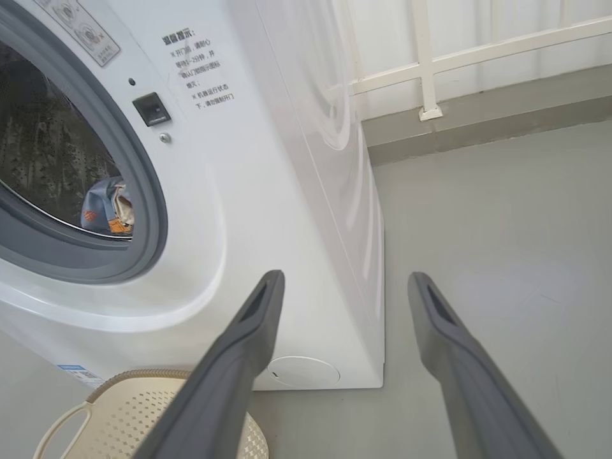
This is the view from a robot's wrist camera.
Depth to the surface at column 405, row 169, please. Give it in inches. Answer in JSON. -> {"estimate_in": 35.7}
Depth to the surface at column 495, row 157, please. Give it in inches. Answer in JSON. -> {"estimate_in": 31.3}
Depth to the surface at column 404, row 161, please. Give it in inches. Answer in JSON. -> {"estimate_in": 36.9}
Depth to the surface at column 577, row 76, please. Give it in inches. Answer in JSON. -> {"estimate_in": 33.4}
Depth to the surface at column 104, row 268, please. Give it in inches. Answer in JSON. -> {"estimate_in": 15.1}
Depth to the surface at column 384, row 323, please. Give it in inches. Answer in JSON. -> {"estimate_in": 20.2}
